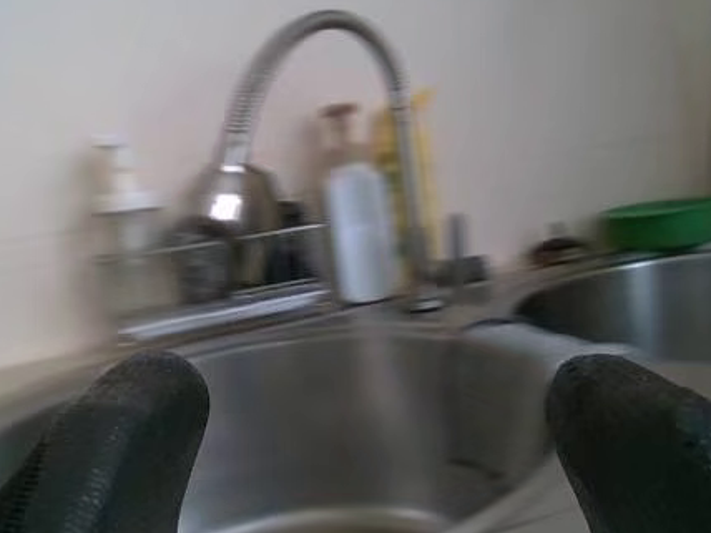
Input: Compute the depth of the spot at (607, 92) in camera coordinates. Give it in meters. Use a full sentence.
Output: By my estimate, the spot at (607, 92) is 0.829 m from the camera.
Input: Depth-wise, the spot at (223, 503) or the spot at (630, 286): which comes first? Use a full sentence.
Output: The nearer to the camera, of the spot at (223, 503) and the spot at (630, 286), is the spot at (223, 503).
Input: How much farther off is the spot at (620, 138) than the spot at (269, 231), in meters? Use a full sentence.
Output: The spot at (620, 138) is farther from the camera than the spot at (269, 231) by 0.245 m.
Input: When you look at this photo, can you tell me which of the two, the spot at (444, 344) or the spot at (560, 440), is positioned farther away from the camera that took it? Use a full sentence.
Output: Of the spot at (444, 344) and the spot at (560, 440), the more remote from the camera is the spot at (444, 344).
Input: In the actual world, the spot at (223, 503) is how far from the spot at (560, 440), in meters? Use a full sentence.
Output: distance from the spot at (223, 503) to the spot at (560, 440) is roughly 0.492 m
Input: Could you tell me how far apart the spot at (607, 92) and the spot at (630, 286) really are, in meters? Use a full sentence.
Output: A straight line from the spot at (607, 92) to the spot at (630, 286) would be 0.264 m long.
